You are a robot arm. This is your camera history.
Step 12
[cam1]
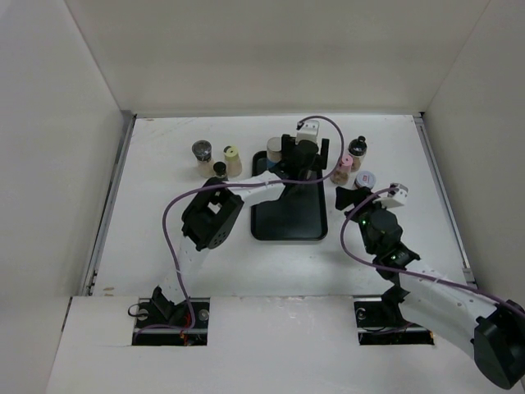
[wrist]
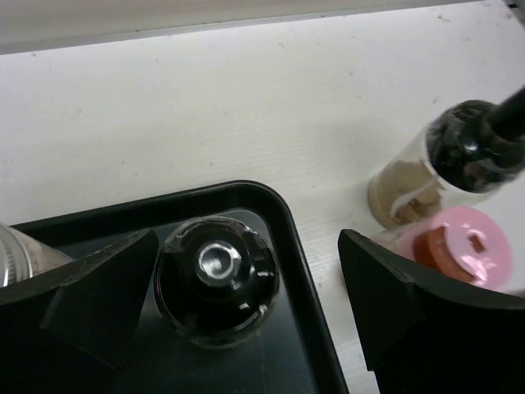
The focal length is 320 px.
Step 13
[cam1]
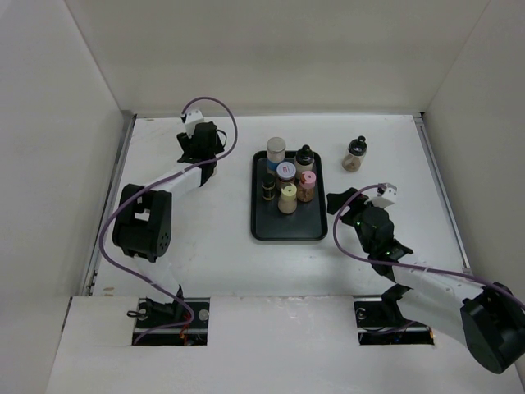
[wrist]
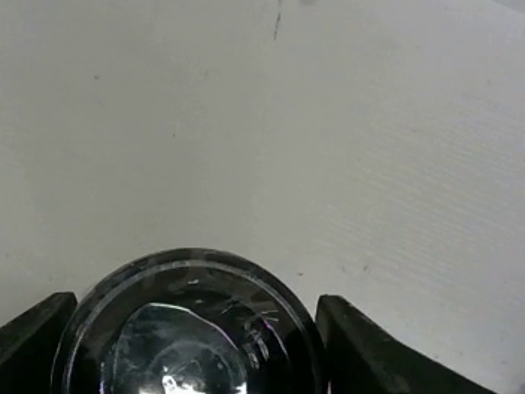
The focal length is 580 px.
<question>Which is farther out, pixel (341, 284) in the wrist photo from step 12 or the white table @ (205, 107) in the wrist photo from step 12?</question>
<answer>The white table @ (205, 107) in the wrist photo from step 12</answer>
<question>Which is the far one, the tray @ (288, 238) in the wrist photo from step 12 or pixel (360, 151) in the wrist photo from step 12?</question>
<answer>Pixel (360, 151) in the wrist photo from step 12</answer>
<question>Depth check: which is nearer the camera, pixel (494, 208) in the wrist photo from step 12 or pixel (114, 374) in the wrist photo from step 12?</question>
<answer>Pixel (114, 374) in the wrist photo from step 12</answer>
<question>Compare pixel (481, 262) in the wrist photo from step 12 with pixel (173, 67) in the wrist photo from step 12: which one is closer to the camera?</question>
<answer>Pixel (481, 262) in the wrist photo from step 12</answer>
